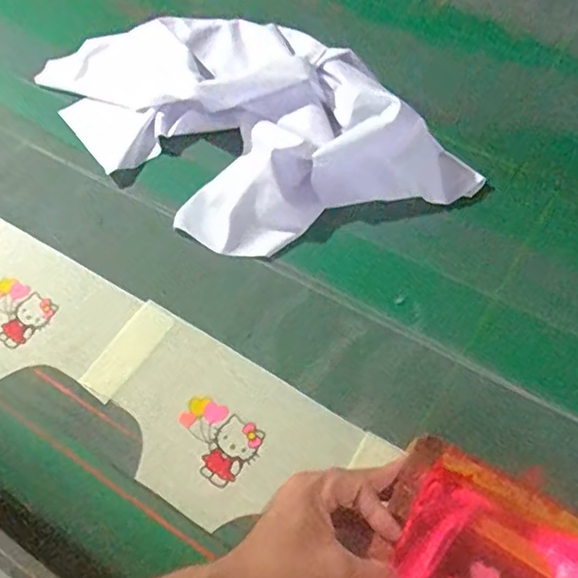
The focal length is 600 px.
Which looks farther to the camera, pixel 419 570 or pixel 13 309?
pixel 13 309

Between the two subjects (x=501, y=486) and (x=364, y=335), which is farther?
(x=364, y=335)

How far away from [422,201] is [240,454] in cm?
35.5

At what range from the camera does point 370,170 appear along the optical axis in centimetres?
69.9

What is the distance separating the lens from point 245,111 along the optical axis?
2.522ft

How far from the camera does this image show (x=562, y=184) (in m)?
0.722

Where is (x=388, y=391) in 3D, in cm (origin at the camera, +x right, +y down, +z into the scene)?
(9.6, 9.9, 58.0)

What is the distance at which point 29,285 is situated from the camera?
680mm

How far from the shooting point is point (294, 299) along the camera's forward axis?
2.134 ft

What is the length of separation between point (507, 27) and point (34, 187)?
28.07 inches

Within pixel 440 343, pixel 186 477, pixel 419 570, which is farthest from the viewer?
pixel 440 343

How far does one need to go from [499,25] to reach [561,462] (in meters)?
0.664

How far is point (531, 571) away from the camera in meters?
0.486

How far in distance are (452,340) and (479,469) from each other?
0.158m

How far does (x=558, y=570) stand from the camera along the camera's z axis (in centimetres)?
48.1

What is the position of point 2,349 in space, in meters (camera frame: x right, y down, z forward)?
(-0.305, 0.064, 0.641)

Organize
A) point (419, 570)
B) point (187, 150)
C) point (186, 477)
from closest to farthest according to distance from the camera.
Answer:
1. point (419, 570)
2. point (186, 477)
3. point (187, 150)

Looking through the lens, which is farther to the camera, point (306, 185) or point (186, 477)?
point (306, 185)

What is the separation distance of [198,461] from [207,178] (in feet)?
1.162

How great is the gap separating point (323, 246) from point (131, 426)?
28.5 centimetres

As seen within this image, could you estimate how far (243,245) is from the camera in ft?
2.230

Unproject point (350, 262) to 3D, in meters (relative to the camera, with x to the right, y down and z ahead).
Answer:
(0.069, -0.030, 0.675)

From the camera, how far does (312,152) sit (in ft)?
2.264
